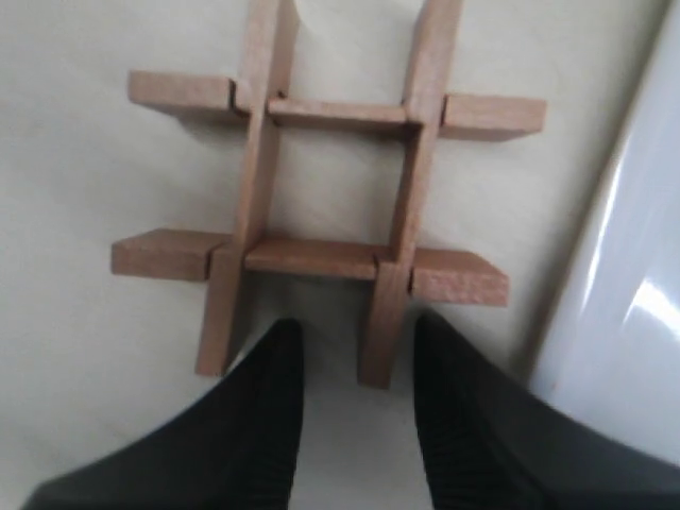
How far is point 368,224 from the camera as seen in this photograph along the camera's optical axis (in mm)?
124

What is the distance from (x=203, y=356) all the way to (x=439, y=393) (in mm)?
45

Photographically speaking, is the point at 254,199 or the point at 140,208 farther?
the point at 140,208

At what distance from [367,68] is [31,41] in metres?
0.08

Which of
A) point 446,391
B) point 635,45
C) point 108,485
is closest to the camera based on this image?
point 108,485

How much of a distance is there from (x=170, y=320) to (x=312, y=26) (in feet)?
0.25

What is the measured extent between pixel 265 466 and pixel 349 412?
0.06 meters

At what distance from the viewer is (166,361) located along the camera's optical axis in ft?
0.42

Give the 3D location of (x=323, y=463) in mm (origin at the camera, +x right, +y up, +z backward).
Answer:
(-4, -57, -130)

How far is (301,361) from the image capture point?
10.8 centimetres

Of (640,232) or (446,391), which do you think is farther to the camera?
(640,232)

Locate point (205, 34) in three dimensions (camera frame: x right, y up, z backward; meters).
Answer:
(-0.030, 0.046, -0.120)

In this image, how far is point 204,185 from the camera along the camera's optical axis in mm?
123

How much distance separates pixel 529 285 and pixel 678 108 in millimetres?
52

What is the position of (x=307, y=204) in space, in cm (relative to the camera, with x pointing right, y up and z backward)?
(-0.7, 0.7, -12.4)

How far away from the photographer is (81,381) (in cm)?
12.8

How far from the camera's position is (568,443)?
0.07 meters

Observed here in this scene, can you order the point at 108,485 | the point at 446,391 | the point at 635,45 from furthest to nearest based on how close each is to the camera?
the point at 635,45
the point at 446,391
the point at 108,485

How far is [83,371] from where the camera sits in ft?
0.42

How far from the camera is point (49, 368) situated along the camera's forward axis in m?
0.13

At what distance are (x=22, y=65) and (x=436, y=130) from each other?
95 mm

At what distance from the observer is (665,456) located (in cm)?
13.0
